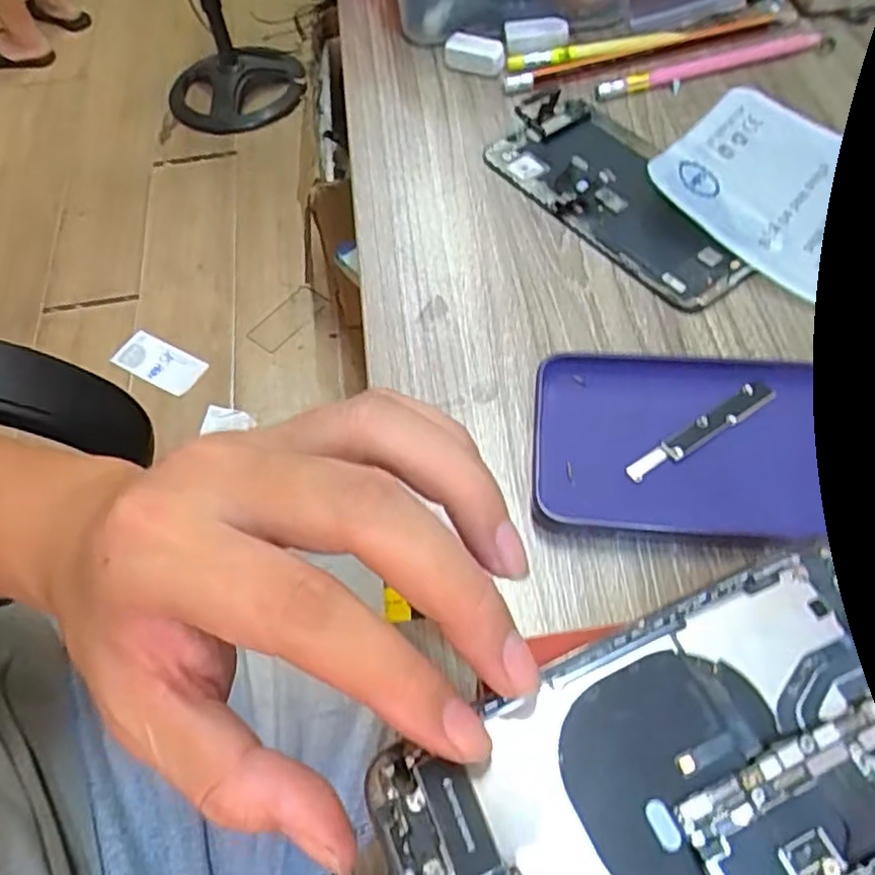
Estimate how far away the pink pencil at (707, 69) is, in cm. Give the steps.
Opposite edges: (595, 93), (821, 36)
True size across the view ≈ 12.3 cm
Apparent size = √((821 - 595)² + (93 - 36)²) = 233 px
Focal length ≈ 690 px
Distance from the camera = focal length × true size / apparent size = 690 × 12.3 / 233 = 36.4 cm
